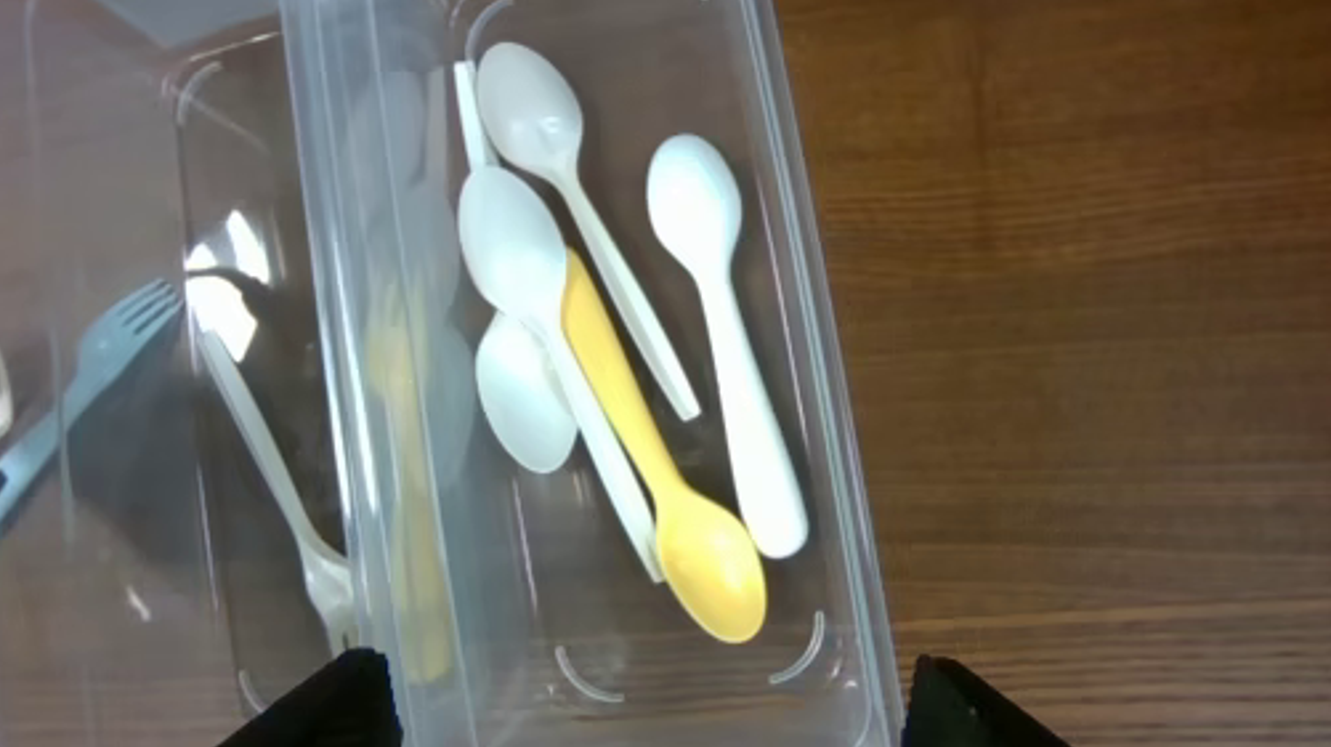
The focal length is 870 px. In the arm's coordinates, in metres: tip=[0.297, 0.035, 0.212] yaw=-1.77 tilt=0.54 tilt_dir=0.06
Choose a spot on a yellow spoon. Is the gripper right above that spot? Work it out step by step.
Yellow spoon: at (705, 551)
Spot straight below the gripper: (741, 536)
Gap right in the picture ≈ -0.012 m
Gap up in the picture ≈ -0.005 m
Picture right, in the arm's axes = (cos(yaw), sin(yaw)) = (cos(-1.77), sin(-1.77)) = (-0.198, -0.980)
Picture up, in the arm's axes = (-sin(yaw), cos(yaw)) = (0.980, -0.198)
Move = gap right × picture right + gap up × picture up = -0.012 × (-0.198, -0.980) + (-0.005) × (0.980, -0.198) = (-0.003, 0.013) m
New position = tip + move = (0.297, 0.035) + (-0.003, 0.013) = (0.294, 0.048) m
Length of the move = √((-0.003)² + 0.013²) = 0.013 m
Lined up (within 0.02 m)? 0.013 < 0.02, so yes
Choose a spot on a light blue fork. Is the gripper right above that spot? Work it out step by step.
Light blue fork: at (139, 317)
Spot straight below the gripper: (741, 536)
Gap right in the picture ≈ -0.255 m
Gap up in the picture ≈ 0.084 m
Picture right, in the arm's axes = (cos(yaw), sin(yaw)) = (cos(-1.77), sin(-1.77)) = (-0.198, -0.980)
Picture up, in the arm's axes = (-sin(yaw), cos(yaw)) = (0.980, -0.198)
Move = gap right × picture right + gap up × picture up = -0.255 × (-0.198, -0.980) + 0.084 × (0.980, -0.198) = (0.133, 0.233) m
New position = tip + move = (0.297, 0.035) + (0.133, 0.233) = (0.430, 0.268) m
Length of the move = √(0.133² + 0.233²) = 0.268 m
Lined up (within 0.02 m)? 0.268 ≥ 0.02, so no
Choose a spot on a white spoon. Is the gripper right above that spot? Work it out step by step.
White spoon: at (694, 192)
Spot straight below the gripper: (741, 536)
Gap right in the picture ≈ -0.016 m
Gap up in the picture ≈ 0.122 m
Picture right, in the arm's axes = (cos(yaw), sin(yaw)) = (cos(-1.77), sin(-1.77)) = (-0.198, -0.980)
Picture up, in the arm's axes = (-sin(yaw), cos(yaw)) = (0.980, -0.198)
Move = gap right × picture right + gap up × picture up = -0.016 × (-0.198, -0.980) + 0.122 × (0.980, -0.198) = (0.123, -0.008) m
New position = tip + move = (0.297, 0.035) + (0.123, -0.008) = (0.420, 0.027) m
Length of the move = √(0.123² + (-0.008)²) = 0.123 m
Lined up (within 0.02 m)? 0.123 ≥ 0.02, so no
